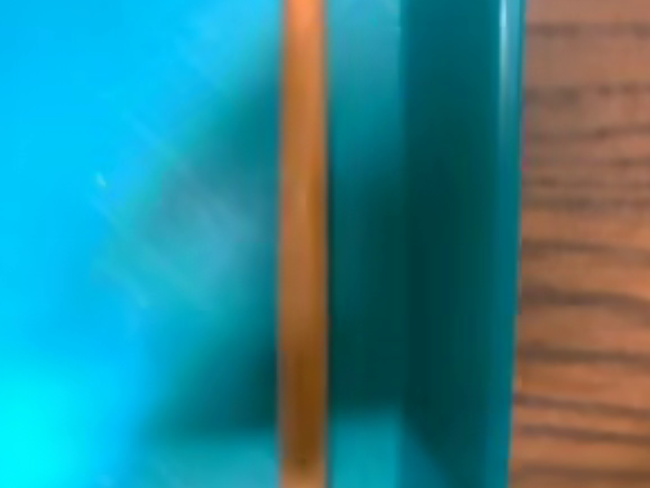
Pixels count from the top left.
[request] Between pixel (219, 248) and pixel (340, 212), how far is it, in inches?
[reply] 0.8
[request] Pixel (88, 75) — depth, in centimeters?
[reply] 11.0
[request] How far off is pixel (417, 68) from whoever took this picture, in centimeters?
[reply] 10.4
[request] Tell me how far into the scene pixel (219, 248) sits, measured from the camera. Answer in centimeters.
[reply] 11.2
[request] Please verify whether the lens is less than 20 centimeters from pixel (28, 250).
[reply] yes
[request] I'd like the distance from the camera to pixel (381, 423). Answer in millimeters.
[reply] 114
